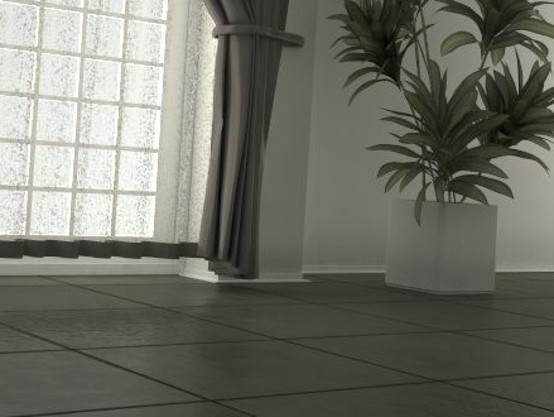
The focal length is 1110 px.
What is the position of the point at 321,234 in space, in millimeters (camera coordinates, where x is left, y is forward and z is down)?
(-196, 4952, 114)

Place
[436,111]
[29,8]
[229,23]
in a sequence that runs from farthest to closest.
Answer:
[436,111], [229,23], [29,8]

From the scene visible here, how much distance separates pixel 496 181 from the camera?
4337 mm

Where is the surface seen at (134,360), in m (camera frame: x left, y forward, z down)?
(0.31, 2.46, 0.33)

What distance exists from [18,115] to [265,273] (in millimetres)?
1241

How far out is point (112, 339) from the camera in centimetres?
274

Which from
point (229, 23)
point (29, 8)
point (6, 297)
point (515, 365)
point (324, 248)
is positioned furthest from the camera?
point (324, 248)

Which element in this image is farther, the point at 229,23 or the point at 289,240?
the point at 289,240

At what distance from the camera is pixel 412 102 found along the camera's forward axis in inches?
164

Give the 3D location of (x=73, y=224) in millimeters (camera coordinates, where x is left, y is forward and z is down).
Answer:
(689, 3787, 53)

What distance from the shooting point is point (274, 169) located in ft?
14.5

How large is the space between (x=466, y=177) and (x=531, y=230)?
5.07ft

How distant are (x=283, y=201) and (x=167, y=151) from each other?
608mm

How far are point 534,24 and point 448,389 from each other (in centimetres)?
267

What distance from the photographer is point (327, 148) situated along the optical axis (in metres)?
4.94

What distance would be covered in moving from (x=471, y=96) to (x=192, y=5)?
1.17m

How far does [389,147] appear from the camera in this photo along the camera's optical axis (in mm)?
4346

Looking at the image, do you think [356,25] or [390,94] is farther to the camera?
[390,94]

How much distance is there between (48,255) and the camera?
12.6ft

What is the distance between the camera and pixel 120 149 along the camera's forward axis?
388 centimetres

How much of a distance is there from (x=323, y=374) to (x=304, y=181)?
212 cm

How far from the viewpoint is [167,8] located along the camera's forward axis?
3.96 m

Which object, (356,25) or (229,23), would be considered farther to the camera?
(356,25)
